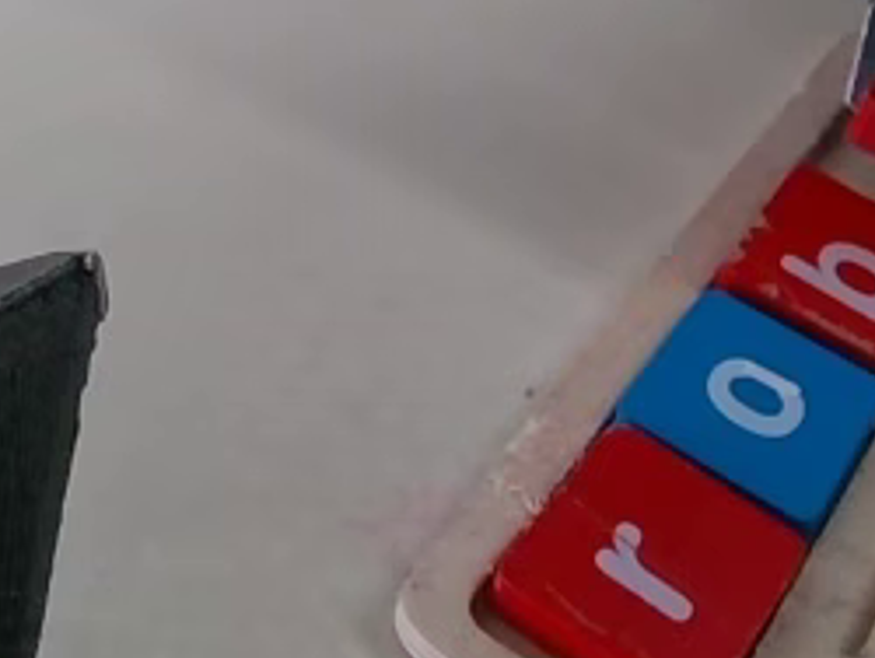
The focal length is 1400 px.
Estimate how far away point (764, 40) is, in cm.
26.8
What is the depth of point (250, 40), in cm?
24.3
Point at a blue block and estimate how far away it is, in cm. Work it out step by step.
Location: (764, 407)
Opposite edges: (663, 345), (854, 462)
Span in the image = sqrt((854 - 663)^2 + (462 - 345)^2) = 224 px
Physical span: about 3.1 cm
Distance = focal length * physical span / span in the image = 1400 * 3.1 / 224 = 19.4 cm
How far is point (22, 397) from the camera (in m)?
0.085
